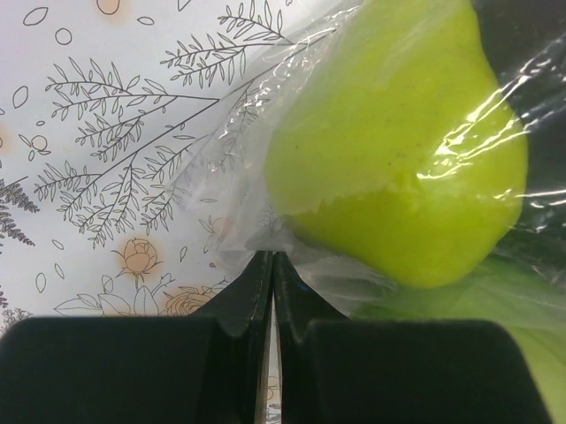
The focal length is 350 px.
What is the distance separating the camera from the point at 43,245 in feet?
0.545

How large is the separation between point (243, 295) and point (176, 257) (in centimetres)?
8.4

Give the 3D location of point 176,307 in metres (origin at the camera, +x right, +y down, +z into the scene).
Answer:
(-0.051, 0.048, 0.178)

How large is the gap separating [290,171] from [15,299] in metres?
0.171

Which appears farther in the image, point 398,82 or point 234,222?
point 234,222

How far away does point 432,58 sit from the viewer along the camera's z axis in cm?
8.9

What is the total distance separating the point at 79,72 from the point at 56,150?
3.5 cm

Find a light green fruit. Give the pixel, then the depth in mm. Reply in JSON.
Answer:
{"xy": [398, 150], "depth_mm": 88}

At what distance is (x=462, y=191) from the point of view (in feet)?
0.295

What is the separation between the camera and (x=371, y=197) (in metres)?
0.092

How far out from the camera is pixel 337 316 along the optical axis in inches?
3.09

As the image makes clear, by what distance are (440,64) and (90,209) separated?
0.150 meters

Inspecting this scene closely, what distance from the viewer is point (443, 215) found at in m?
0.091

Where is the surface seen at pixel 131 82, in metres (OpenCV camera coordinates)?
(-0.057, -0.053, 0.137)

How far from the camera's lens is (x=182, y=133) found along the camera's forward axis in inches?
5.66

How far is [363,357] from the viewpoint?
0.100ft

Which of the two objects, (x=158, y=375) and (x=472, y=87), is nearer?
(x=158, y=375)

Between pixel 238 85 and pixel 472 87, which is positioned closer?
pixel 472 87
